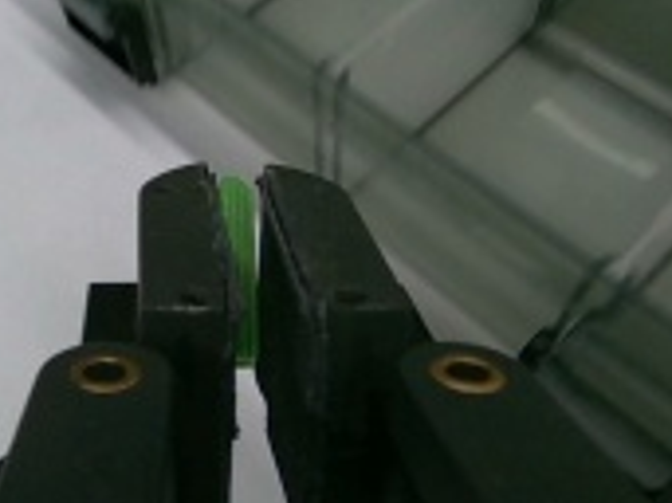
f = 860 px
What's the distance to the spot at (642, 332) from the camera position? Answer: 11.6 cm
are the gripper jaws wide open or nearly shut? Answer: The jaws are nearly shut, with just a narrow gap between them.
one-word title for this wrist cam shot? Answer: Gripper
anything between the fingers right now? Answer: Yes, a thin green object is between the fingertips.
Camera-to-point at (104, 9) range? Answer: 15.5 cm
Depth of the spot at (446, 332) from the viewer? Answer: 15.6 cm
